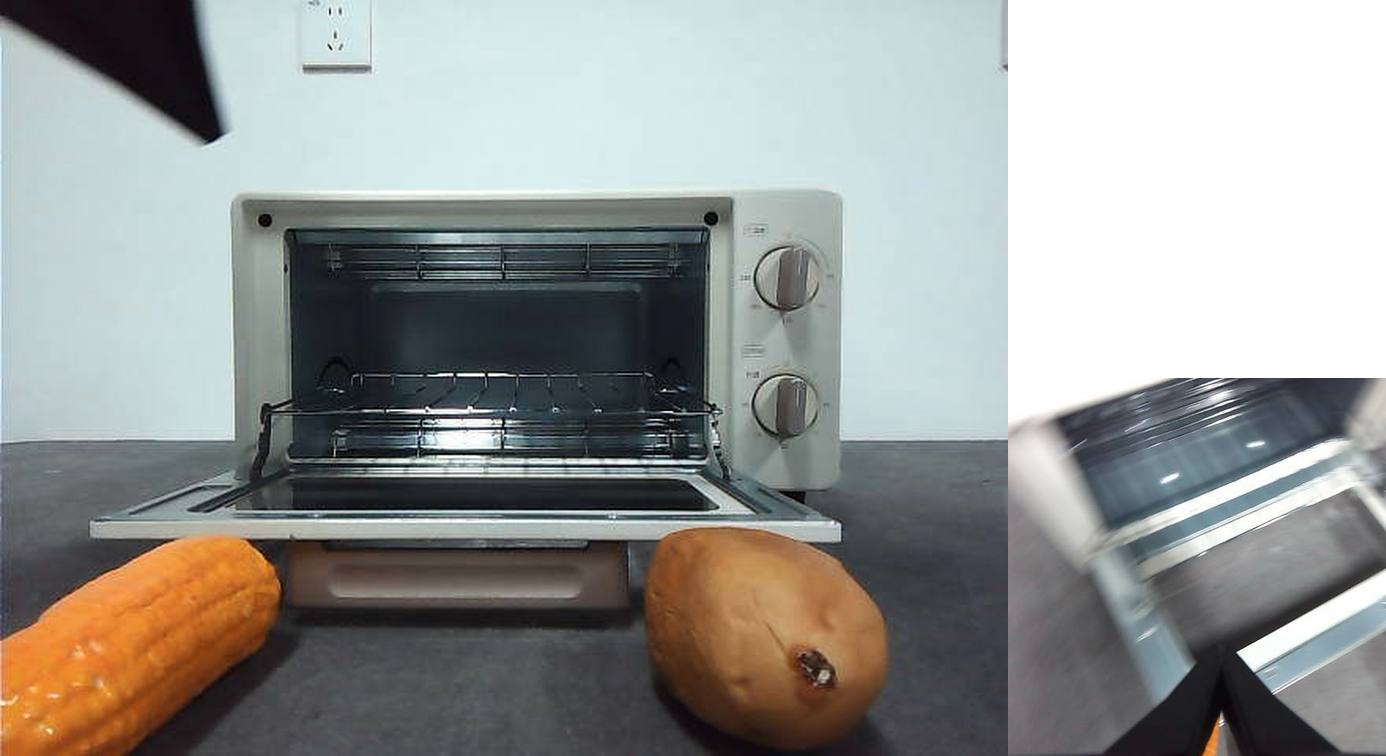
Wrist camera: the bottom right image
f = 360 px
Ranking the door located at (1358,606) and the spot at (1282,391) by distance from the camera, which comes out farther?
The spot at (1282,391).

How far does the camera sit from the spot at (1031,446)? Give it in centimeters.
17.1 cm.

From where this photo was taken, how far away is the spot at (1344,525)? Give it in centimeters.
37.7 cm.

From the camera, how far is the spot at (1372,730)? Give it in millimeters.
303 mm.

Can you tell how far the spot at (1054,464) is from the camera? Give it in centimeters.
18.8 cm.

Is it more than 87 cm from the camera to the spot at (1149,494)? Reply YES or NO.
NO.

